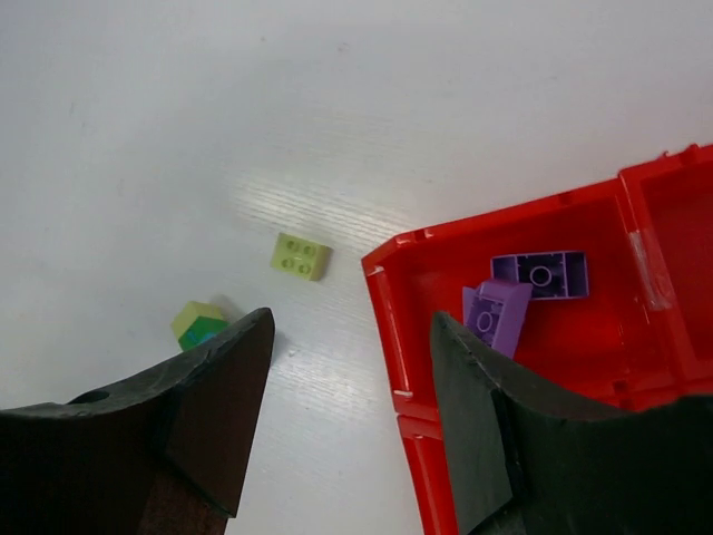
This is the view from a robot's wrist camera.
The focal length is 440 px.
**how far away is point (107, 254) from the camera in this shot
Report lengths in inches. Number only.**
17.5

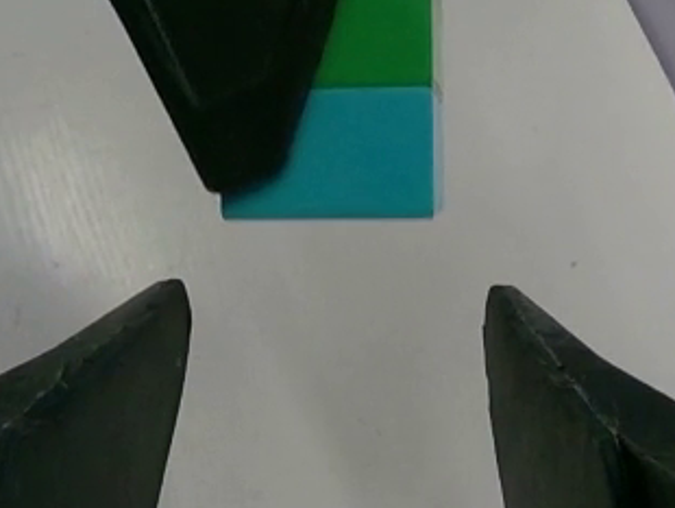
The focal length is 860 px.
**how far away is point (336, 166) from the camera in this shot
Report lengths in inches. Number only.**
4.8

